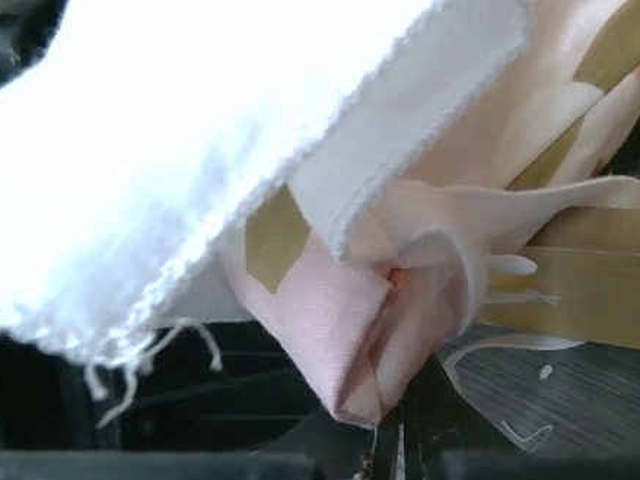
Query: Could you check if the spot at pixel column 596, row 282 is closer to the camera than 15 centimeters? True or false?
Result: true
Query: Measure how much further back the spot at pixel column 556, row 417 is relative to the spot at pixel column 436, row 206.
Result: by 9.6 centimeters
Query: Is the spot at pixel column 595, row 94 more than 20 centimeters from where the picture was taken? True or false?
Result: false
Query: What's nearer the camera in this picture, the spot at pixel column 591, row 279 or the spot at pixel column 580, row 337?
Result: The spot at pixel column 591, row 279 is in front.
